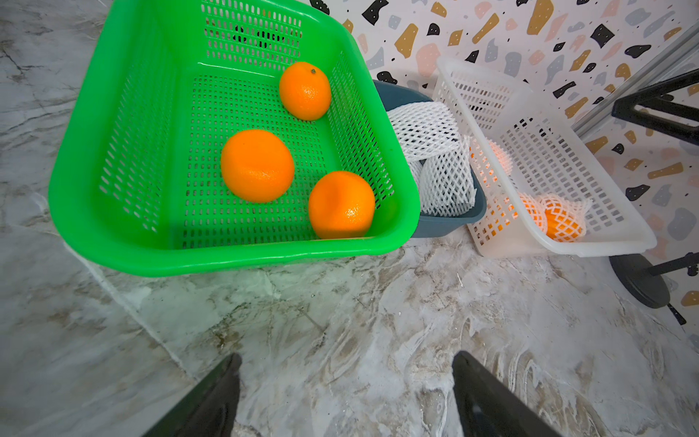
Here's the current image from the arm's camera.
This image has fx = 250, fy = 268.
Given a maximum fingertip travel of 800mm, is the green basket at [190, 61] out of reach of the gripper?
no

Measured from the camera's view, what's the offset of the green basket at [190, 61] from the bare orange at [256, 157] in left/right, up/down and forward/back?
left by 127mm, up by 151mm and forward by 102mm

